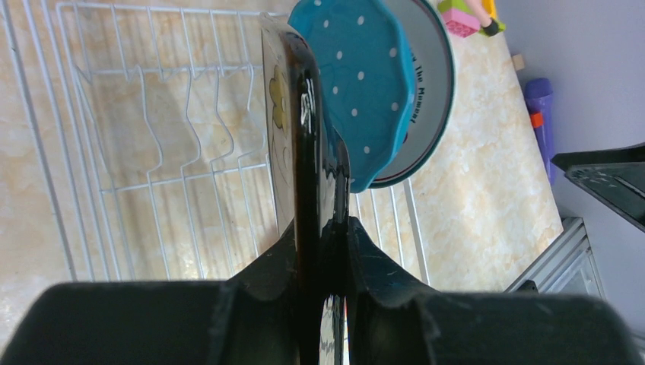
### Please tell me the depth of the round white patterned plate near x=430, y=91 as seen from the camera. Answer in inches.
11.2 in.

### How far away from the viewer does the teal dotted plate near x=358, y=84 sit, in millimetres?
290 mm.

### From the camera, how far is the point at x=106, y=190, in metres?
0.322 m.

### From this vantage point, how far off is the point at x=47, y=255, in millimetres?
300 mm.

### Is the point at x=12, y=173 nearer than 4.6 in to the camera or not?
No.

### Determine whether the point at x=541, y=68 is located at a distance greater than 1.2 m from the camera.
No.

